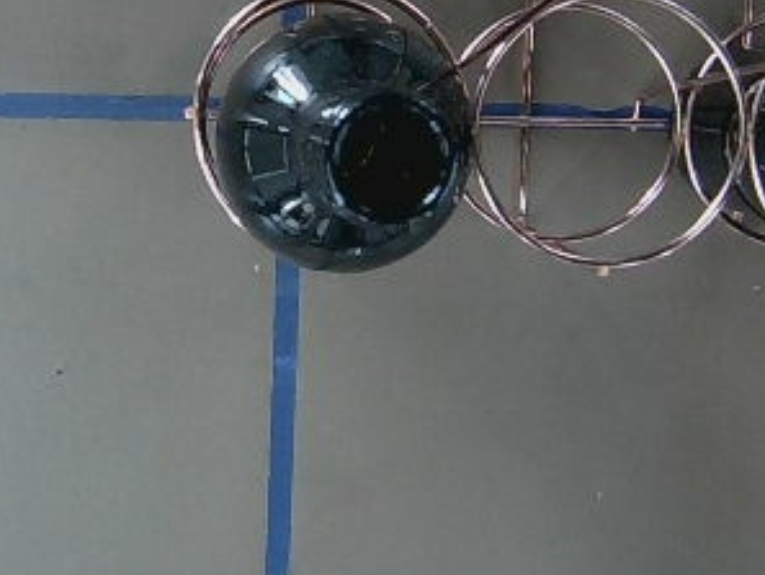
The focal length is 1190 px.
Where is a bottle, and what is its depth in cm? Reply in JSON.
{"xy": [346, 112], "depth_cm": 22.8}
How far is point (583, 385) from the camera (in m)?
0.493
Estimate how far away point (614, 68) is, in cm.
47.9
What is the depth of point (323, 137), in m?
0.234
